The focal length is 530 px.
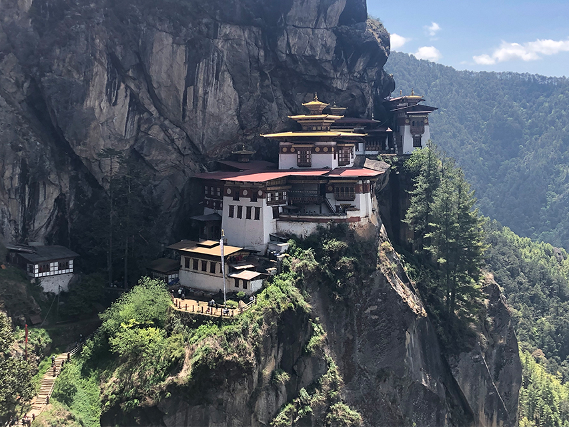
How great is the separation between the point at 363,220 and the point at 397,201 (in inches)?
645

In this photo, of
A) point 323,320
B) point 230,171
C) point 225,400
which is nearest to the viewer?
point 225,400

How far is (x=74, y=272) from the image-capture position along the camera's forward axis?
49723 mm

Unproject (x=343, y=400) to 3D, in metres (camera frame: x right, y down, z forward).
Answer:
(5.19, 16.35, 46.62)

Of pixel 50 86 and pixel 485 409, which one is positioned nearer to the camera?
pixel 50 86

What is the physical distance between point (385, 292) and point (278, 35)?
34.6 metres

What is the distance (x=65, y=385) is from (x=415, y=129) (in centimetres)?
5577

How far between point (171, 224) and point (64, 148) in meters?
13.0

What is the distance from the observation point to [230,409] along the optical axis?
3890 centimetres

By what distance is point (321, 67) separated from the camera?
70.5m

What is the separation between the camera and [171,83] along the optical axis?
2230 inches

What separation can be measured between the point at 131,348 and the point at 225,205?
1861 cm

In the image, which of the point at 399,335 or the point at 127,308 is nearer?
the point at 127,308

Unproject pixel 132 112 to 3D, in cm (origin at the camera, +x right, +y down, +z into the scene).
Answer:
(-1575, -1047, 5558)

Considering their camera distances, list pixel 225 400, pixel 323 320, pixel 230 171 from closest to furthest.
pixel 225 400 → pixel 323 320 → pixel 230 171

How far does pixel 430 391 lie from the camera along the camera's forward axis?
2101 inches

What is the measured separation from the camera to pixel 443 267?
60308 millimetres

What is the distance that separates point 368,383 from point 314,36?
4355 cm

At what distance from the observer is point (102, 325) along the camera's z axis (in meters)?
42.8

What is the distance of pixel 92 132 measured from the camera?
5237 centimetres

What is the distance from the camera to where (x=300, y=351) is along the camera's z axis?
4517 cm

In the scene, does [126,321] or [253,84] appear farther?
[253,84]

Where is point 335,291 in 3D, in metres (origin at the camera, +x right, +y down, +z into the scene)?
(4.66, 7.14, 49.00)
